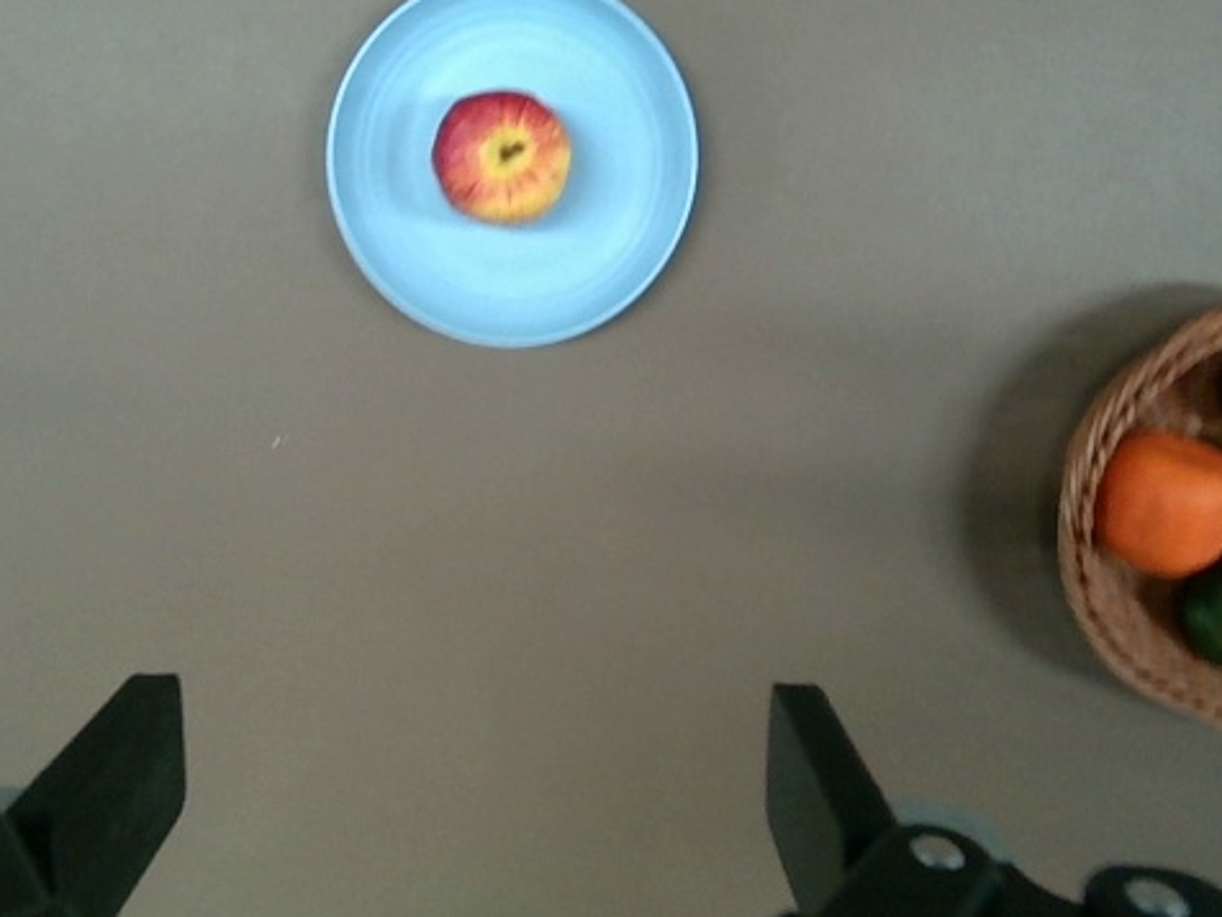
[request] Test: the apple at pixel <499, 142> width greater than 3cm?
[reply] Yep
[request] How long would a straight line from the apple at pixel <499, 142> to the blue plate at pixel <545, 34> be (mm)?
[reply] 87mm
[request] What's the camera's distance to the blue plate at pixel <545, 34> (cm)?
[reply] 53.7cm
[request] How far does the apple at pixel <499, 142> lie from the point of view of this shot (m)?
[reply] 0.490m
